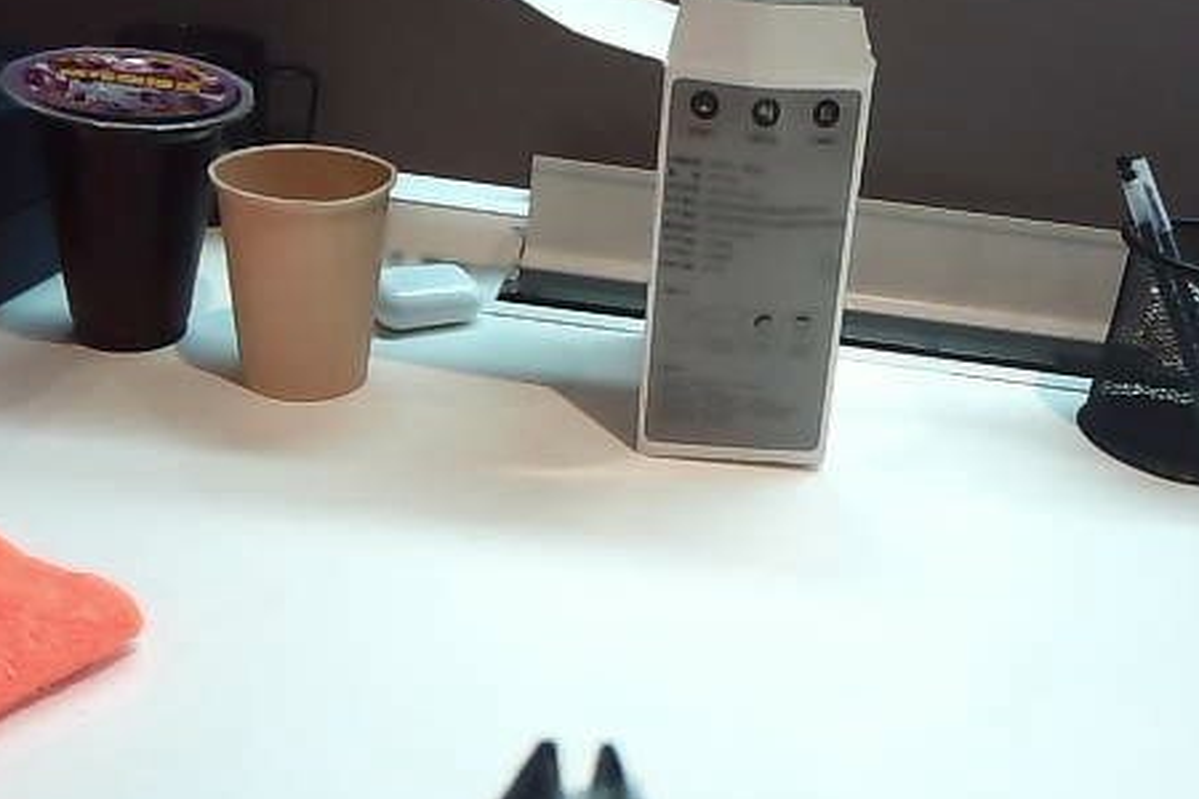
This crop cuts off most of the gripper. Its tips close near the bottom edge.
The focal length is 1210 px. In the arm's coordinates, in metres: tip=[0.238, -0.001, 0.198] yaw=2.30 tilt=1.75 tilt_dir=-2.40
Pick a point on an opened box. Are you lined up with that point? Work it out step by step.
Opened box: at (747, 222)
Spot straight below the gripper: below the picture
Error right in the picture ≈ 0.031 m
Error up in the picture ≈ 0.374 m
Picture right, in the arm's axes = (cos(yaw), sin(yaw)) = (cos(2.30), sin(2.30)) = (-0.666, 0.746)
Picture up, in the arm's axes = (-sin(yaw), cos(yaw)) = (-0.746, -0.666)
Move = error right × picture right + error up × picture up = 0.031 × (-0.666, 0.746) + 0.374 × (-0.746, -0.666) = (-0.300, -0.226) m
Target = tip + move = (0.238, -0.001) + (-0.300, -0.226) = (-0.062, -0.227) m
Distance to move = √((-0.300)² + (-0.226)²) = 0.376 m
Lined up (within 0.02 m)? 0.376 ≥ 0.02, so no
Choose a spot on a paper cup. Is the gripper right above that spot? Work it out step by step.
Paper cup: at (302, 267)
Spot straight below the gripper: below the picture
Error right in the picture ≈ -0.144 m
Error up in the picture ≈ 0.386 m
Picture right, in the arm's axes = (cos(yaw), sin(yaw)) = (cos(2.30), sin(2.30)) = (-0.666, 0.746)
Picture up, in the arm's axes = (-sin(yaw), cos(yaw)) = (-0.746, -0.666)
Move = error right × picture right + error up × picture up = -0.144 × (-0.666, 0.746) + 0.386 × (-0.746, -0.666) = (-0.192, -0.365) m
Target = tip + move = (0.238, -0.001) + (-0.192, -0.365) = (0.046, -0.366) m
Distance to move = √((-0.192)² + (-0.365)²) = 0.412 m
Lined up (within 0.02 m)? 0.412 ≥ 0.02, so no
